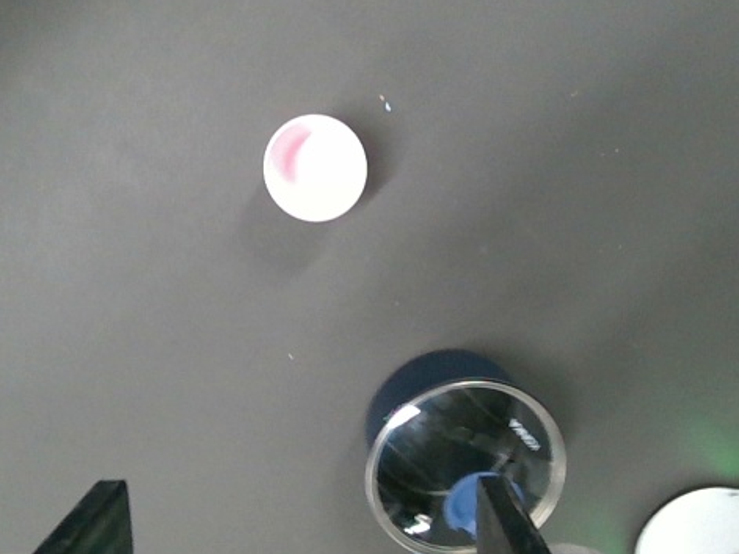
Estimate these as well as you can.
Q1. Suppose the photo is turned upside down. Does the blue saucepan end up nearer the top than the cup?
A1. Yes

Q2. Seen from the camera, does reaching the cup from its left put the hand between the blue saucepan and the cup?
A2. No

Q3. If you cut out the blue saucepan and the cup and pasted them in a row reversing their left-to-right order, which would be leftmost, the blue saucepan or the cup?
A3. The blue saucepan

Q4. Working up from the photo's lower edge, would the cup be met sooner than the blue saucepan?
A4. No

